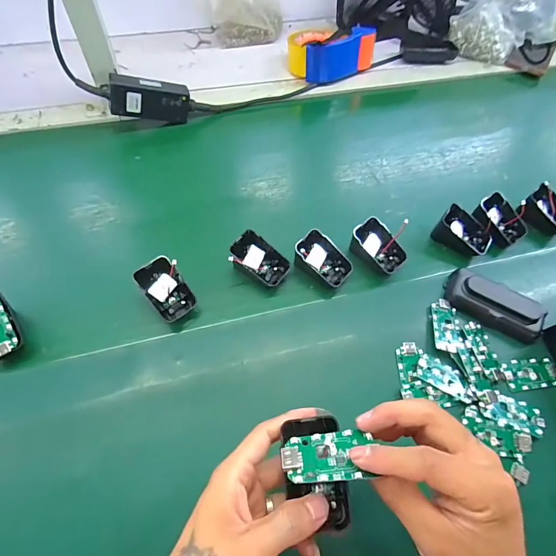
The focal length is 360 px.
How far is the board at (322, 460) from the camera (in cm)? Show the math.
Endpoints: (280, 450), (375, 442)
Physical size ≈ 6.2 cm
Apparent size = √((375 − 280)² + (450 − 442)²) = 95 px
Distance = focal length × physical size / apparent size = 360 × 6.2 / 95 = 23.5 cm
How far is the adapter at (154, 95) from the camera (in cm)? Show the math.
Endpoints: (109, 93), (190, 105)
Physical size ≈ 12.7 cm
Apparent size = √((190 − 109)² + (105 − 93)²) = 82 px
Distance = focal length × physical size / apparent size = 360 × 12.7 / 82 = 55.8 cm
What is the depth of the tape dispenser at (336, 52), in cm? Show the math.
Endpoints: (287, 58), (373, 50)
Physical size ≈ 16.2 cm
Apparent size = √((373 − 287)² + (58 − 50)²) = 86 px
Distance = focal length × physical size / apparent size = 360 × 16.2 / 86 = 67.8 cm
